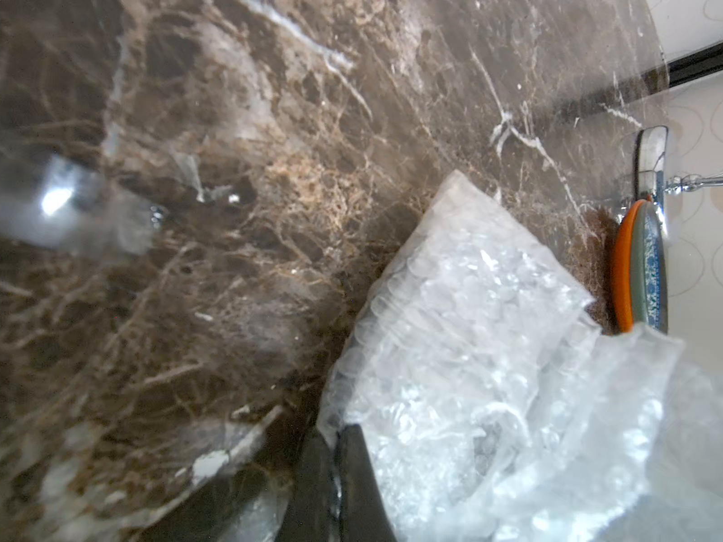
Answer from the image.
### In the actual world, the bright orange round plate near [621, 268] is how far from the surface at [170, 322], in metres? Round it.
0.36 m.

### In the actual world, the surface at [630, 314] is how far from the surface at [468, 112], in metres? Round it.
0.25 m.

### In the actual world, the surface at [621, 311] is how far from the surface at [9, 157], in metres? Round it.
0.40 m.

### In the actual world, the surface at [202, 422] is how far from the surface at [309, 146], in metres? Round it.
0.09 m.

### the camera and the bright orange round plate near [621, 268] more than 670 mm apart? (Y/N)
N.

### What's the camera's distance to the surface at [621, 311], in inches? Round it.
12 in.

